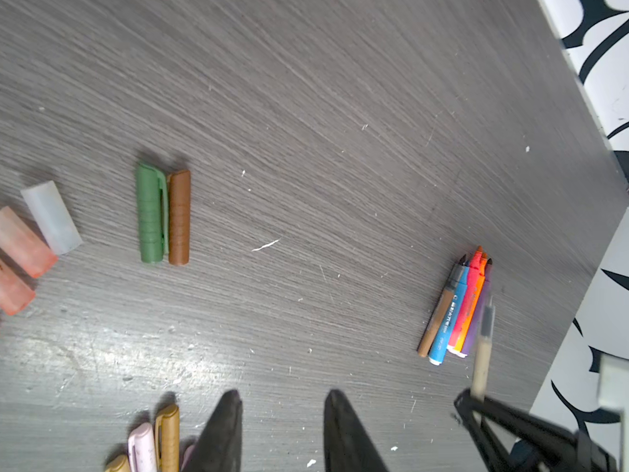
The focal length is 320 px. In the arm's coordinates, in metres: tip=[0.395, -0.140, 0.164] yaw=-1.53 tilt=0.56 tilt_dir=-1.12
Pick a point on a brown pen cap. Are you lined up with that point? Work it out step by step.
Brown pen cap: pixel (180, 180)
Where the gripper would land: (172, 262)
Offset right in the image ≈ 0.008 m
Offset up in the image ≈ 0.050 m
Image right, in the arm's axes = (cos(yaw), sin(yaw)) = (cos(-1.53), sin(-1.53)) = (0.041, -0.999)
Image up, in the arm's axes = (-sin(yaw), cos(yaw)) = (0.999, 0.041)
Move = offset right × image right + offset up × image up = 0.008 × (0.041, -0.999) + 0.050 × (0.999, 0.041) = (0.050, -0.006) m
Goal = tip + move = (0.395, -0.140) + (0.050, -0.006) = (0.445, -0.146) m
Distance to move = √(0.050² + (-0.006)²) = 0.050 m
Lined up (within 0.02 m)? 0.050 ≥ 0.02, so no
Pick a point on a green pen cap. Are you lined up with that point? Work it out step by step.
Green pen cap: pixel (151, 177)
Where the gripper would land: (172, 262)
Offset right in the image ≈ -0.009 m
Offset up in the image ≈ 0.052 m
Image right, in the arm's axes = (cos(yaw), sin(yaw)) = (cos(-1.53), sin(-1.53)) = (0.041, -0.999)
Image up, in the arm's axes = (-sin(yaw), cos(yaw)) = (0.999, 0.041)
Move = offset right × image right + offset up × image up = -0.009 × (0.041, -0.999) + 0.052 × (0.999, 0.041) = (0.052, 0.011) m
Goal = tip + move = (0.395, -0.140) + (0.052, 0.011) = (0.447, -0.129) m
Distance to move = √(0.052² + 0.011²) = 0.053 m
Lined up (within 0.02 m)? 0.053 ≥ 0.02, so no
